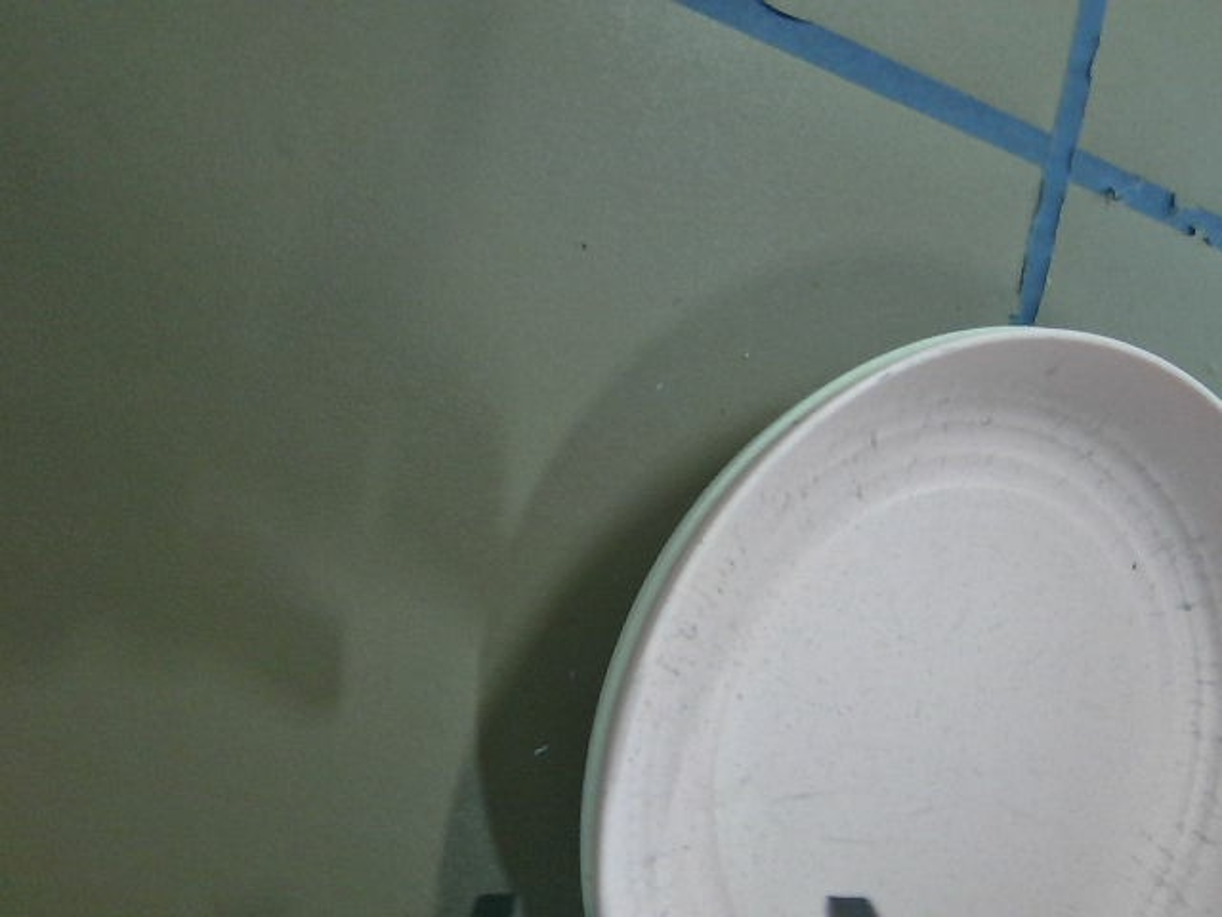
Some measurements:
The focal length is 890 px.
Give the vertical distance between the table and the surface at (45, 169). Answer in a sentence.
The surface at (45, 169) is 0.0 in above the table.
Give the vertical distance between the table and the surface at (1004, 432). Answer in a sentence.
Relative to the table, the height of the surface at (1004, 432) is 0.7 in.
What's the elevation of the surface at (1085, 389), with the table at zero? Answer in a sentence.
The surface at (1085, 389) is 1.1 in above the table.
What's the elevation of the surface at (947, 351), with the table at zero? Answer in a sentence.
Relative to the table, the height of the surface at (947, 351) is 1.3 in.
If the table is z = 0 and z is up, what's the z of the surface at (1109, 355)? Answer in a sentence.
Relative to the table, the height of the surface at (1109, 355) is 1.4 in.
